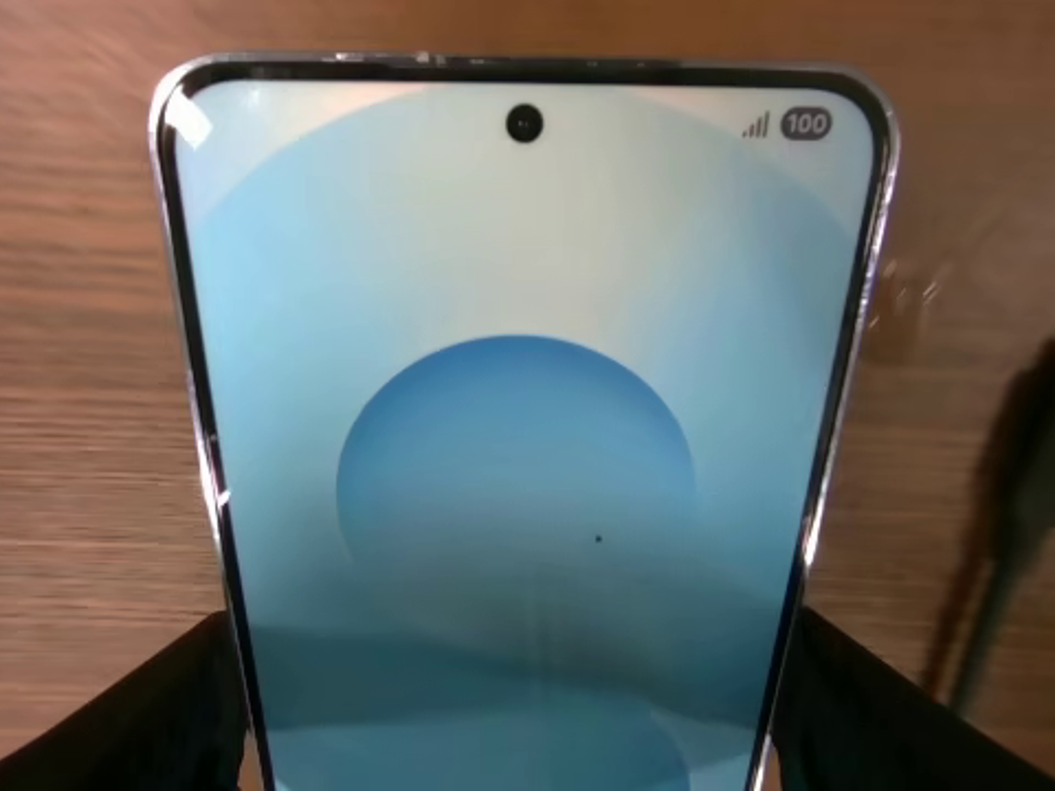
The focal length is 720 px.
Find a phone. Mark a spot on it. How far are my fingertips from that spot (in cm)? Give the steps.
Where the fingertips would meet: pixel (504, 650), depth ≈ 9.5 cm
Phone: pixel (526, 255), depth ≈ 7.5 cm
Ahead = object depth − fingertip depth = 7.5 − 9.5 = -2.0 cm
Right of the fingertips ≈ 0.3 cm
Down from the fingertips ≈ -4.9 cm
Total distance = √(ahead² + right² + down²) = √((-2.0)² + 0.3² + (-4.9)²) = 5.3 cm
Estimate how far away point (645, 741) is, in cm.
9.7
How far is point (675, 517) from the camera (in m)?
0.085
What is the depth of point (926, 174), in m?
0.108
